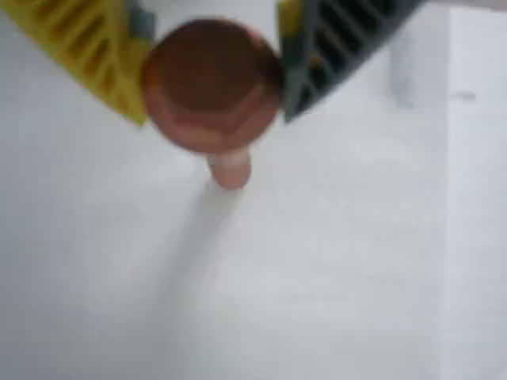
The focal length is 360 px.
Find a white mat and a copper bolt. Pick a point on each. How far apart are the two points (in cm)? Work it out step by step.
White mat: pixel (333, 262), depth ≈ 20.1 cm
Copper bolt: pixel (211, 79), depth ≈ 8.1 cm
Gap across the image ≈ 8.7 cm
Depth gap = 20.1 - 8.1 = 12.0 cm
Total distance = √(gap across the image² + depth gap²) = √(8.7² + 12.0²) = 14.8 cm
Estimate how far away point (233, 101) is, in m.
0.082
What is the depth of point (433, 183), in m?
0.184
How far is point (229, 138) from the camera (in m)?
0.088
